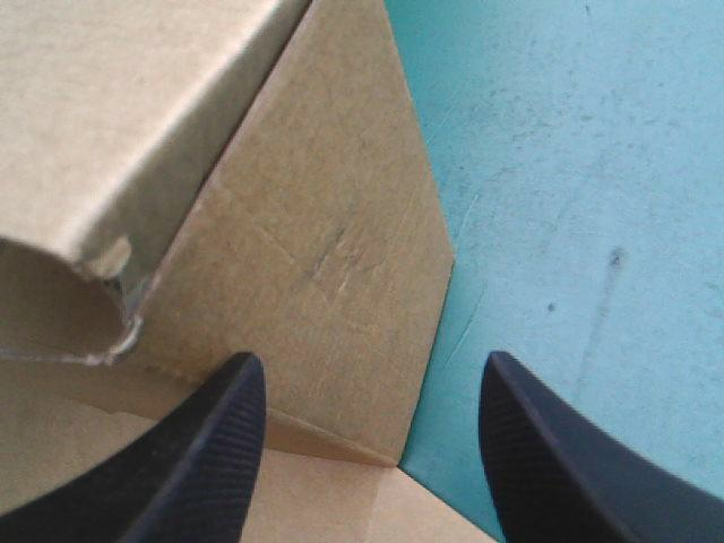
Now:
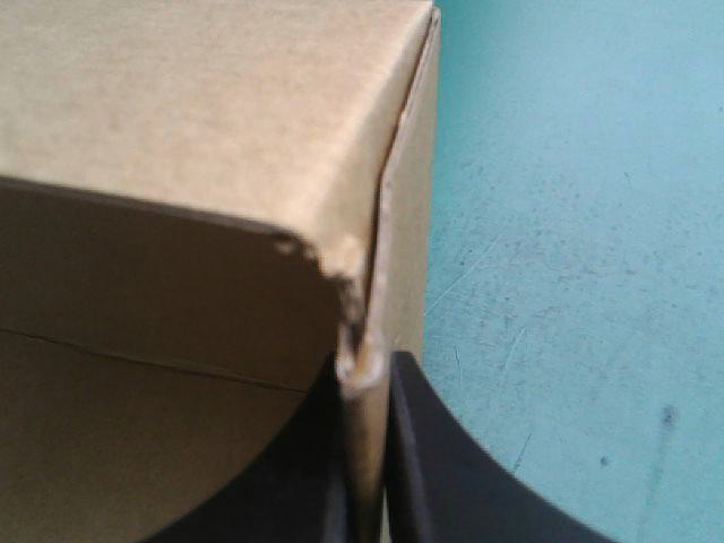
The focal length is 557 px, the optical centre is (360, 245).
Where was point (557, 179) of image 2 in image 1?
[513, 28]
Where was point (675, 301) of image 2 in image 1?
[631, 140]
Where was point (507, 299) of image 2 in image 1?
[461, 167]
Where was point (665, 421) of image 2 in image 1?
[613, 263]
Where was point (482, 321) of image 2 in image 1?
[438, 194]
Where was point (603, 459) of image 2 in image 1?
[550, 306]
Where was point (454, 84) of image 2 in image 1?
out of view
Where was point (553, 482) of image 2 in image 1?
[504, 332]
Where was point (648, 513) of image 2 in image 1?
[592, 348]
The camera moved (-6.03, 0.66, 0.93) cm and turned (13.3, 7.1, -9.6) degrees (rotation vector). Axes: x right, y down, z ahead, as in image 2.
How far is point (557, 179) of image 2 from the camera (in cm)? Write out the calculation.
Match in image 1: (513, 28)
Lens distortion: small
With the camera's turn undone = (513, 28) rotated by (-13.3, -7.1, 9.6) degrees = (455, 190)
Parallax in x = 455 - 557 = -102 px
Pixels from centre = 455 - 360 = 95 px
Depth = (focal length × move right - pixels from centre × move ahead) / parallax = (557 × (-6.03) - 95 × 0.93) / (-102) = (-3358.71 - 88.35) / (-102) = -3447.06 / (-102) = 33.8 cm
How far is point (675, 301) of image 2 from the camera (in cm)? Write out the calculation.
Match in image 1: (631, 140)
Lens distortion: small
With the camera's turn undone = (631, 140) rotated by (-13.3, -7.1, 9.6) degrees = (551, 310)
Parallax in x = 551 - 675 = -124 px
Pixels from centre = 551 - 360 = 191 px
Depth = (focal length × move right - pixels from centre × move ahead) / parallax = (557 × (-6.03) - 191 × 0.93) / (-124) = (-3358.71 - 177.63) / (-124) = -3536.34 / (-124) = 28.5 cm
